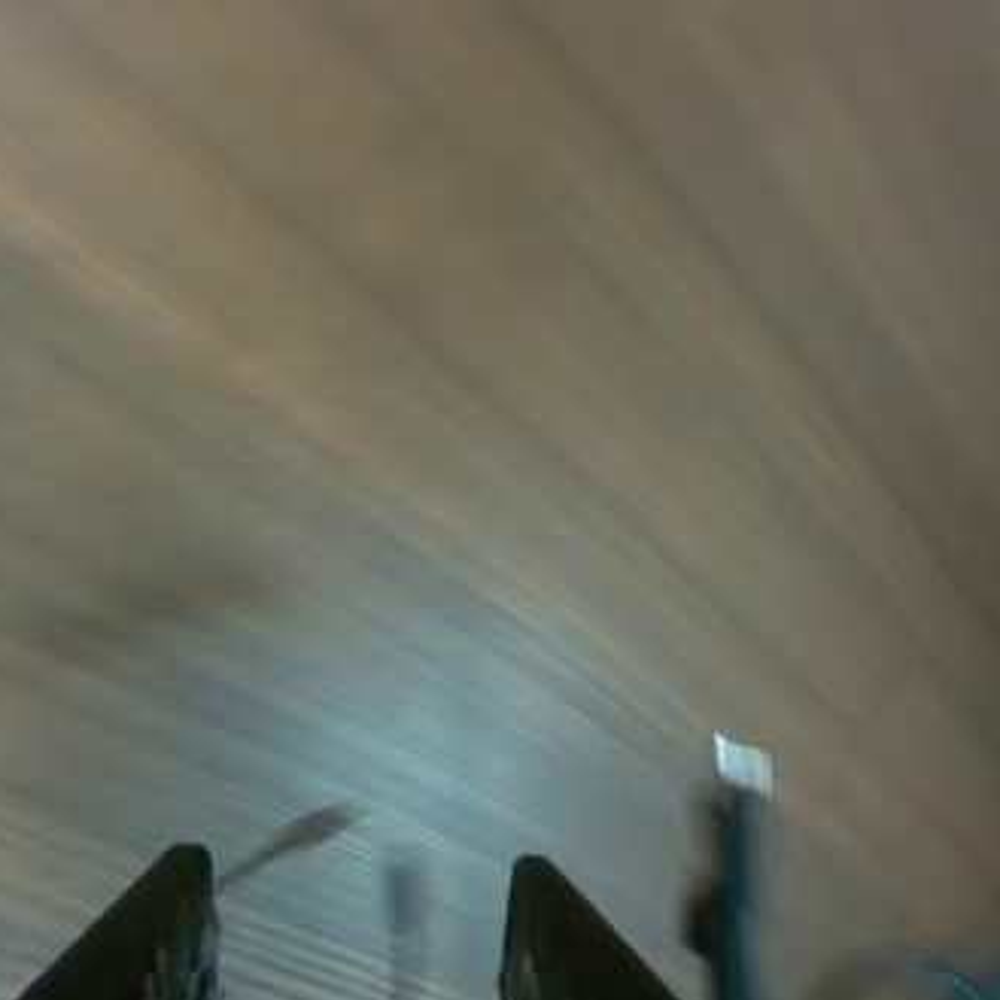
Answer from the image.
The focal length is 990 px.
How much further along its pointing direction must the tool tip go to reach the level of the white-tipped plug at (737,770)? roughly 27.0 centimetres
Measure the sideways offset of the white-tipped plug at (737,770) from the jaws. 15.8 centimetres right
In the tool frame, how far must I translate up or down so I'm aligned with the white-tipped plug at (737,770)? 20.1 centimetres down
